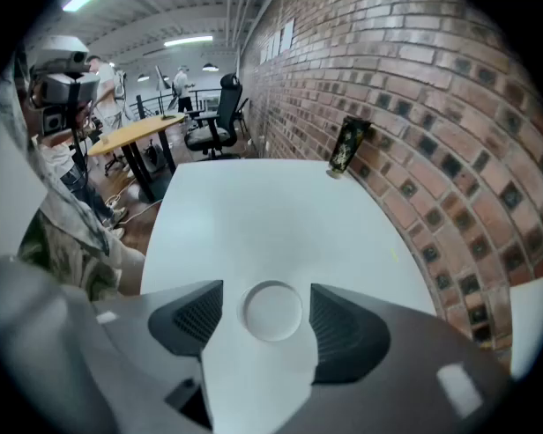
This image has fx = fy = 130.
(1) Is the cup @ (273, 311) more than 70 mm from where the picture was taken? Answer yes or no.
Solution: Yes
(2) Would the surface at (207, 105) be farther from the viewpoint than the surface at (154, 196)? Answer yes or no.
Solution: Yes
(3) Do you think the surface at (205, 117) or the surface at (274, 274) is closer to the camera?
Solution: The surface at (274, 274)
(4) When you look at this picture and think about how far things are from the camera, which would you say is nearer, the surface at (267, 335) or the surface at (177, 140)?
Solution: The surface at (267, 335)
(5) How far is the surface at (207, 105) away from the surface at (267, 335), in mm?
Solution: 5056 mm
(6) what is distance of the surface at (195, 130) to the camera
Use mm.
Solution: 1260 mm
